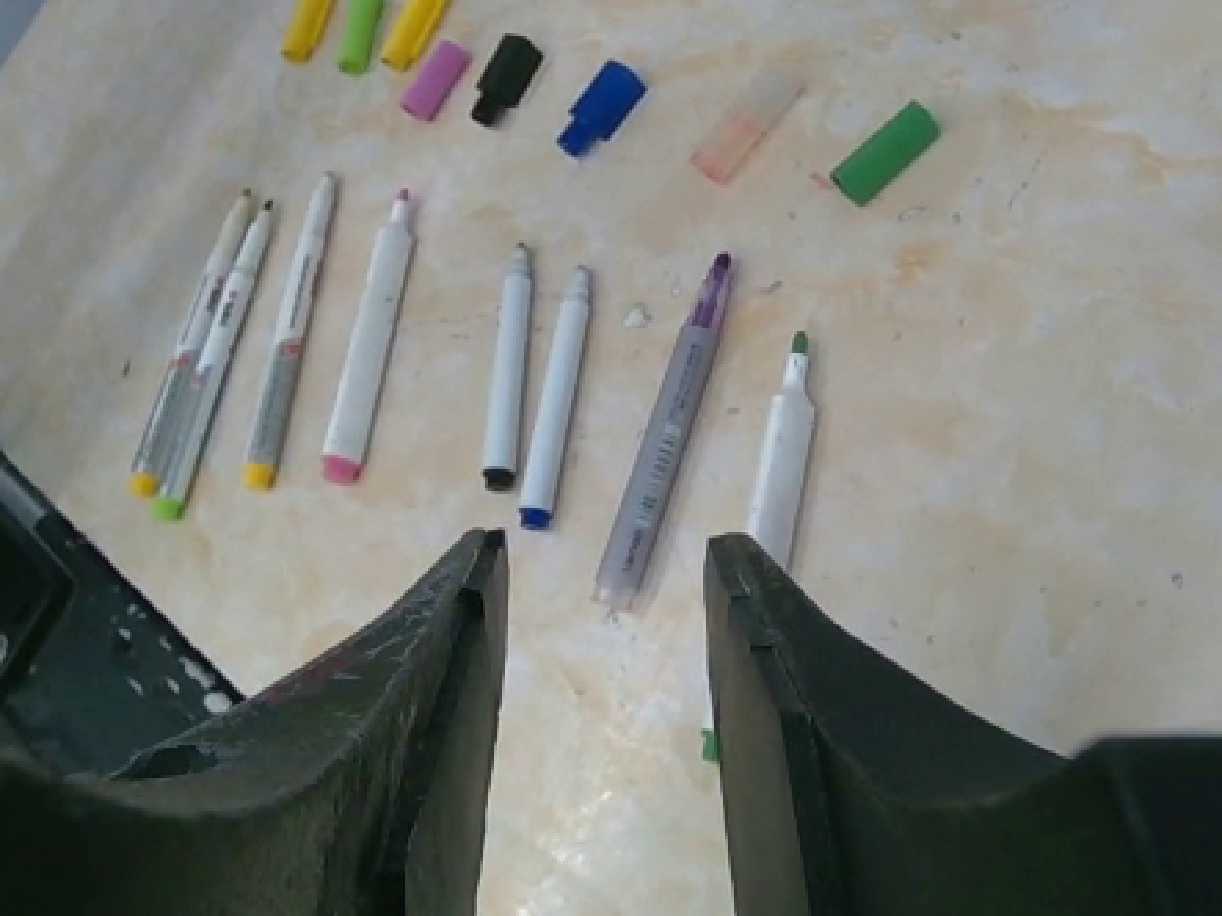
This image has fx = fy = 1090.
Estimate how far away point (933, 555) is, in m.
0.256
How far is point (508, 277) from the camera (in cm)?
34.9
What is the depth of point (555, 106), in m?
0.381
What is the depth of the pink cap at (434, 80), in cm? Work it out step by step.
Actual span ≈ 3.3 cm
Edge pixels: (412, 115), (460, 44)
Apparent span = √((460 - 412)² + (115 - 44)²) = 86 px
Distance = focal length · actual span / apparent span = 1090 · 3.3 / 86 = 41.8 cm
